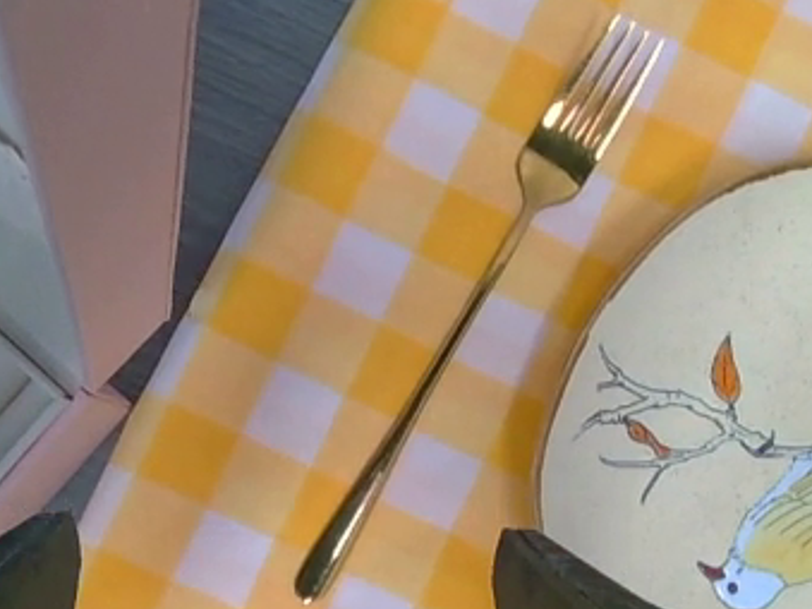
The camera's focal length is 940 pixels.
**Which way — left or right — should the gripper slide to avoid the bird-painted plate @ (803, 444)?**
left

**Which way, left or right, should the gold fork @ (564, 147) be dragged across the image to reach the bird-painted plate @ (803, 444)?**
right

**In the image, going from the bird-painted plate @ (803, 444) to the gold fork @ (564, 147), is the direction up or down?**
up

